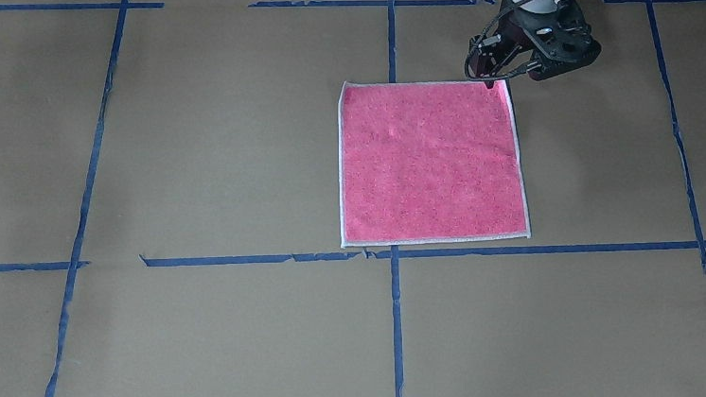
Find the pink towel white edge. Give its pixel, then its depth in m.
(421, 163), 0.886 m
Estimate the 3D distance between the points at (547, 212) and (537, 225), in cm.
2.6
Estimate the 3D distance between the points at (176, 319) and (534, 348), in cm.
43.4
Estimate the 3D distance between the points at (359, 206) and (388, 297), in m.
0.127
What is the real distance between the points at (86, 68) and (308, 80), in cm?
31.5
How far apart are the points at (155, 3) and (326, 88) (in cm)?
29.6
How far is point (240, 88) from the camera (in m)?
0.924
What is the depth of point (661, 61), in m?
0.973
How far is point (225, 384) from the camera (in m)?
0.761
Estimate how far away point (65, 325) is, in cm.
78.1
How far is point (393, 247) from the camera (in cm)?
83.6
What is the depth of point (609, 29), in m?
0.999
